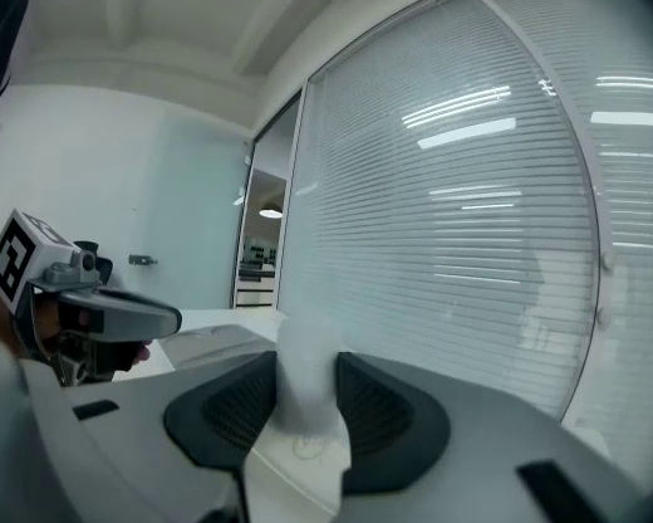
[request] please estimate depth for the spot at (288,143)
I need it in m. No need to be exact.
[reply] ~1.70 m
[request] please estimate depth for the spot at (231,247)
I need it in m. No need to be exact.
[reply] ~1.61 m
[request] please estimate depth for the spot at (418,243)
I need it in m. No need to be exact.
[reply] ~0.48 m
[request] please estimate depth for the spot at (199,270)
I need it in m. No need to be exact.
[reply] ~1.43 m
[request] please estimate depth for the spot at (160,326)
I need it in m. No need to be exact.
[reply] ~0.11 m
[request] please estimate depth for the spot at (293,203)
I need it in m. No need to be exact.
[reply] ~0.94 m
